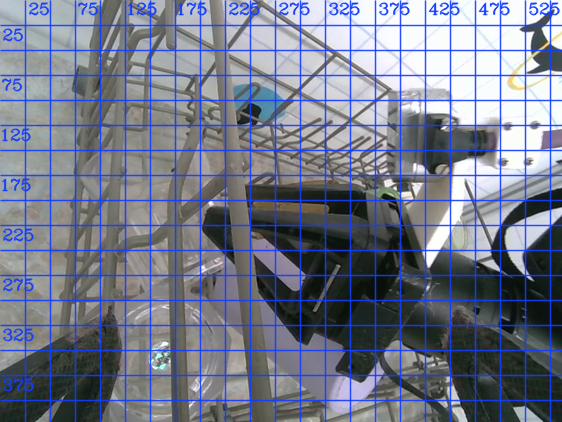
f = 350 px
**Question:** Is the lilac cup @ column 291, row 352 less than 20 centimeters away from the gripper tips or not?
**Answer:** yes

